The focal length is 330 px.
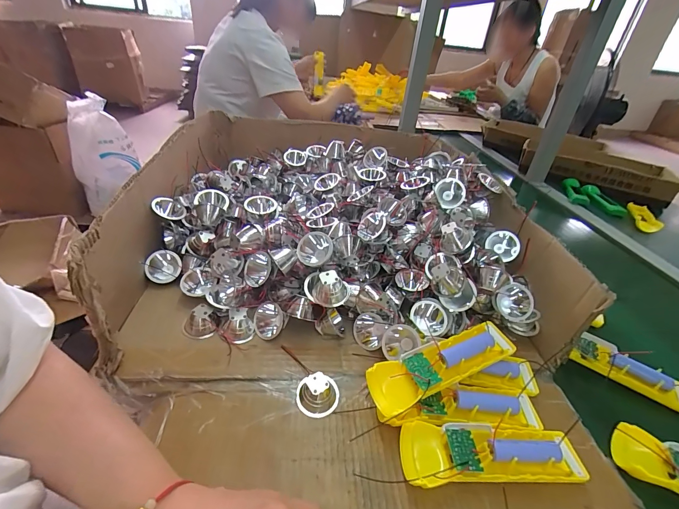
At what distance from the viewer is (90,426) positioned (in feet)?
0.725

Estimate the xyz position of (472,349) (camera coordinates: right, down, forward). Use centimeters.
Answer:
(13.3, 9.5, 32.9)

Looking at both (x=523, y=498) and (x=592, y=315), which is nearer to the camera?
(x=523, y=498)

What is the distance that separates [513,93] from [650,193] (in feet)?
2.117

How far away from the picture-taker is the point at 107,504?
7.46 inches

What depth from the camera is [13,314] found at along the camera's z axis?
22.3 cm

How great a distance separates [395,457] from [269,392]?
0.451ft

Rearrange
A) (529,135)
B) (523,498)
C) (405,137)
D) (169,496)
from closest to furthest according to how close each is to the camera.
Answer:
(169,496) < (523,498) < (405,137) < (529,135)

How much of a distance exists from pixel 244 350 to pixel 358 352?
5.13 inches

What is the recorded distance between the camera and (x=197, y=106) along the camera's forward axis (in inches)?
34.05

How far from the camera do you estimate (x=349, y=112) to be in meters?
1.088

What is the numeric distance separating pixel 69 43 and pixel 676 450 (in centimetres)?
230.9

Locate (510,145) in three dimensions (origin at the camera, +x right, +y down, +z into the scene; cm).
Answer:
(51.4, -32.7, 98.9)

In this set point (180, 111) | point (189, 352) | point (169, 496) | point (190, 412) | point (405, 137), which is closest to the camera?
point (169, 496)

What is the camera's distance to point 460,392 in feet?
1.063

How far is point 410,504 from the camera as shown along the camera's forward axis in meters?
0.271

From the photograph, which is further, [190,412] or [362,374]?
[362,374]

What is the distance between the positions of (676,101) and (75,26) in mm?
3124

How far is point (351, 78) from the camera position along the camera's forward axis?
4.026 feet

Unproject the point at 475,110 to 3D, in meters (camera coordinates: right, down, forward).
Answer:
(0.525, -0.553, 1.265)

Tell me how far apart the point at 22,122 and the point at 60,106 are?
0.113 meters

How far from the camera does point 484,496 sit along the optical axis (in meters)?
0.278

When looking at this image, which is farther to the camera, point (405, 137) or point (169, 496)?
point (405, 137)
